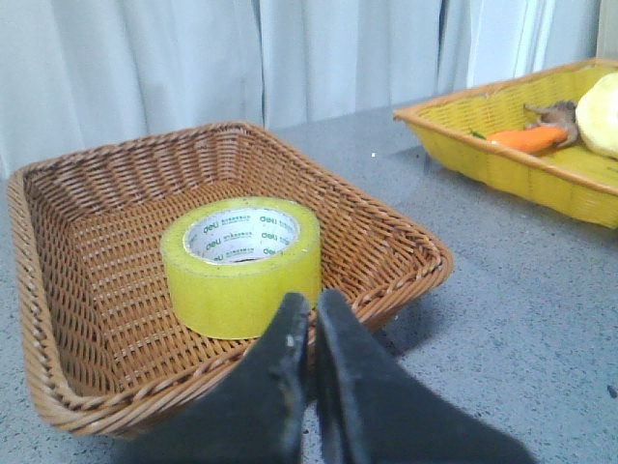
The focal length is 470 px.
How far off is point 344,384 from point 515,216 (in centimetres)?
44.0

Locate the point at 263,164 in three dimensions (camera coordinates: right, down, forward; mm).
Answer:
(-47, -48, 479)

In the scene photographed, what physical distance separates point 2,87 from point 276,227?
377mm

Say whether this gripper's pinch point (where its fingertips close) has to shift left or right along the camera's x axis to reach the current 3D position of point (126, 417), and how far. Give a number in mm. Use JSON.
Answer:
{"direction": "left", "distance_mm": 77}

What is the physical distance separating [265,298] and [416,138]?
436mm

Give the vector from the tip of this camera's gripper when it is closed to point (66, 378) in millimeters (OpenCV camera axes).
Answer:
(-111, 43, 104)

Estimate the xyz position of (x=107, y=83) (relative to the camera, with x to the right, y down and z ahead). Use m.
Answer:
(-0.241, -0.154, 0.572)

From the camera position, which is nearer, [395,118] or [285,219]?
[285,219]

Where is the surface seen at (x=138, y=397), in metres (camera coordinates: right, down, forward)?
(-0.074, 0.080, 0.209)

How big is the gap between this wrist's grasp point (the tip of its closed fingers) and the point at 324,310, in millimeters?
22

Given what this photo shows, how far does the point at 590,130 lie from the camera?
56.8 cm

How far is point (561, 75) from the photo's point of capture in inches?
26.88

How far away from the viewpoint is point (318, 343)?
0.10m

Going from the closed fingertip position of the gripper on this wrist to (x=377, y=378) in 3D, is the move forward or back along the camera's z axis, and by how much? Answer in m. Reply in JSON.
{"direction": "back", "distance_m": 0.043}

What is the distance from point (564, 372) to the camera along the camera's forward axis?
0.30 m

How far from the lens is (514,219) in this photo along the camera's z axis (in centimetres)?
46.0

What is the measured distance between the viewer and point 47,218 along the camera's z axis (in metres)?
0.41

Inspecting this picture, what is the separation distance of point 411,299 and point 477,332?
8.9 centimetres

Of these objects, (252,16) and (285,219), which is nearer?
(285,219)

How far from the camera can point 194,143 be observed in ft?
1.66

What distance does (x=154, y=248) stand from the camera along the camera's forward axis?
0.41 meters

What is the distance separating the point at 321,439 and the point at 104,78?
56.8 cm

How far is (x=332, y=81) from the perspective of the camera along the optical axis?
73.7cm

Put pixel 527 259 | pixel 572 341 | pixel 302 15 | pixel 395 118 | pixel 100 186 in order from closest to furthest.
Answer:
pixel 572 341, pixel 527 259, pixel 100 186, pixel 395 118, pixel 302 15

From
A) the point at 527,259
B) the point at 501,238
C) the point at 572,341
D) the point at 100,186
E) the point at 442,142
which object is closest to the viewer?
the point at 572,341

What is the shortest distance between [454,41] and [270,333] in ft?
2.75
